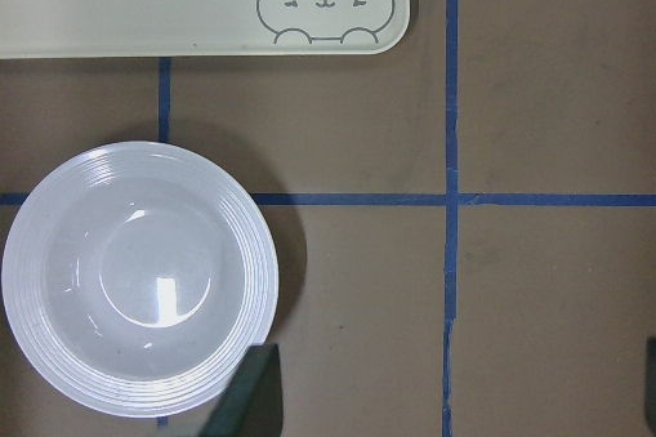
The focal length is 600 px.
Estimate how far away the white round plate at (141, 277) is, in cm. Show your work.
Physical span ≈ 22.2 cm
Opposite edges: (51, 384), (224, 171)
Apparent span = sqrt((224 - 51)^2 + (384 - 171)^2) = 274 px
Distance from the camera = focal length * physical span / apparent span = 600 * 22.2 / 274 = 48.6 cm
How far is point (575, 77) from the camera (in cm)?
51.1
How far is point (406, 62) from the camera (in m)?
0.510
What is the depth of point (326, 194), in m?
0.510
